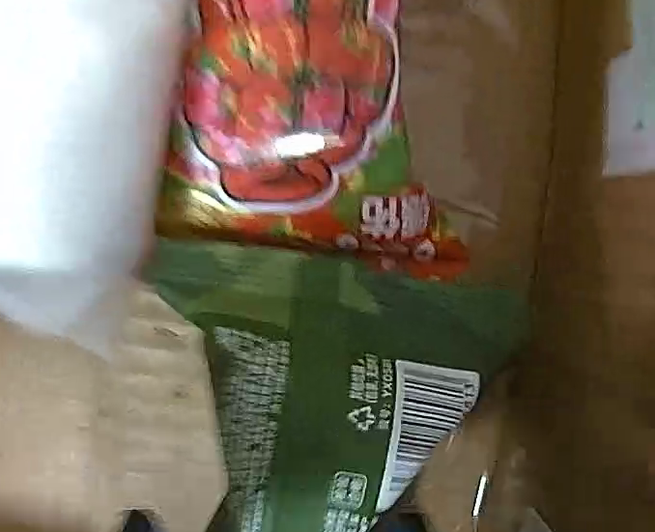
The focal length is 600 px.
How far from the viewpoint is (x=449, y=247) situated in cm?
13.9

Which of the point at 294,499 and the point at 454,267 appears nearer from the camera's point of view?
the point at 294,499

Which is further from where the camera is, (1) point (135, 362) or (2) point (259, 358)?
(1) point (135, 362)

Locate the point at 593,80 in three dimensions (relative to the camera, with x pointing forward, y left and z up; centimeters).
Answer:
(13.5, -6.7, 4.9)

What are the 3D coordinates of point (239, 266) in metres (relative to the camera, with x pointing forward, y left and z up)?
(0.126, 0.019, 0.000)

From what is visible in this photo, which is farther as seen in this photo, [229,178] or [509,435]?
[509,435]

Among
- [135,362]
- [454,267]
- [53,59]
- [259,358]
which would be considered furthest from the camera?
[135,362]

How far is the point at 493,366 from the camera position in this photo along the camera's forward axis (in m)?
0.124

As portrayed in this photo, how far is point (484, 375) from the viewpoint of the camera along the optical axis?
12.2 cm

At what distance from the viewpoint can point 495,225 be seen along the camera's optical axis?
161 mm

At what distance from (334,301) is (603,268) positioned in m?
0.062

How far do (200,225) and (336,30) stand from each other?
52 mm

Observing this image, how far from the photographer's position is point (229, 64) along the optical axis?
0.122 m

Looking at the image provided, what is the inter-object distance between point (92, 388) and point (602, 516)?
0.458 feet

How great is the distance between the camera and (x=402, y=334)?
122 mm

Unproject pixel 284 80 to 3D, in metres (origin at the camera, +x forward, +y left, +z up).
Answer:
(0.121, 0.008, 0.039)

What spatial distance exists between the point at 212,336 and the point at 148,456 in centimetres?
7.0

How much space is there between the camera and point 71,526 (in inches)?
6.47

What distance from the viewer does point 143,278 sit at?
0.125m

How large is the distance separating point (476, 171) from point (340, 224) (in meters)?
0.052

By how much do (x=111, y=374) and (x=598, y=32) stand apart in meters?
0.163

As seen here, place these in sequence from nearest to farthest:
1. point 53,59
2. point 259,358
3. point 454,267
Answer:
point 53,59 < point 259,358 < point 454,267

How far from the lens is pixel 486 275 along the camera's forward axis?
0.162m
